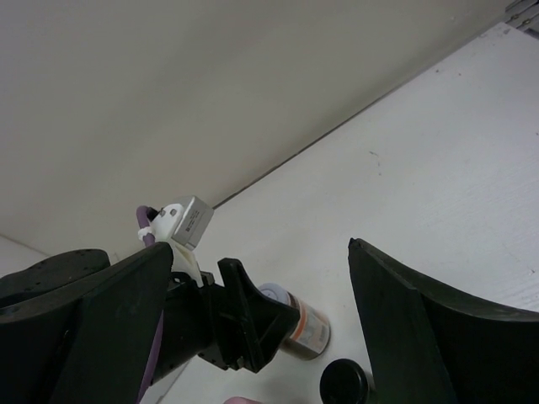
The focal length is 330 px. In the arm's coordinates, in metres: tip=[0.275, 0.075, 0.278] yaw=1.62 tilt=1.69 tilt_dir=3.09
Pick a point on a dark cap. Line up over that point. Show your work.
Dark cap: at (343, 382)
Going straight down, the gripper lands at: (458, 401)
Offset right in the picture ≈ -0.052 m
Offset up in the picture ≈ -0.001 m
Picture right, in the arm's axes = (cos(yaw), sin(yaw)) = (cos(1.62), sin(1.62)) = (-0.049, 0.999)
Picture up, in the arm's axes = (-sin(yaw), cos(yaw)) = (-0.999, -0.049)
Move = offset right * picture right + offset up * picture up = -0.052 * (-0.049, 0.999) + (-0.001) * (-0.999, -0.049) = (0.004, -0.052) m
Goal = tip + move = (0.275, 0.075) + (0.004, -0.052) = (0.279, 0.023) m
Distance to move = sqrt(0.004^2 + (-0.052)^2) = 0.052 m
Already lined up (within 0.02 m)? 0.052 >= 0.02, so no
